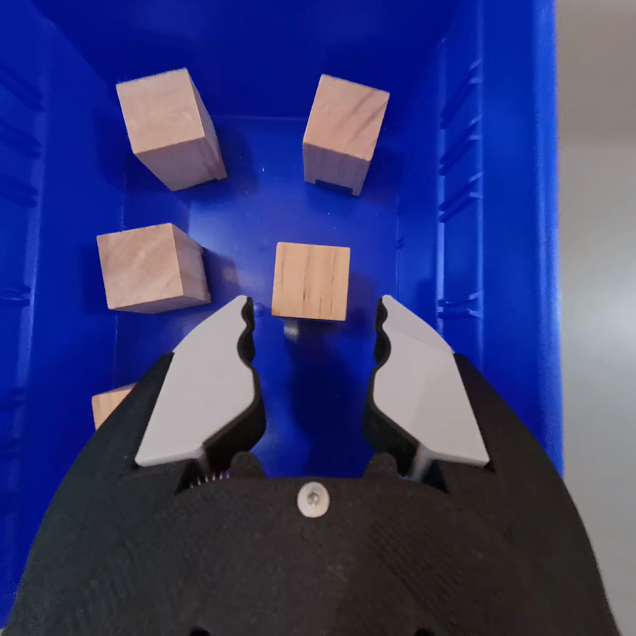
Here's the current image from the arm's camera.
Ranking pixel (153,152) and pixel (525,546) by depth, the farther comes out as pixel (153,152).
The picture puts pixel (278,142) at a depth of 18 cm.
From where the picture was taken, pixel (115,282) is about 14 cm away.
Of pixel (179,347) and pixel (608,543), the camera is closer to pixel (179,347).
Seen from the camera, pixel (120,305) lies at a depth of 14 cm.
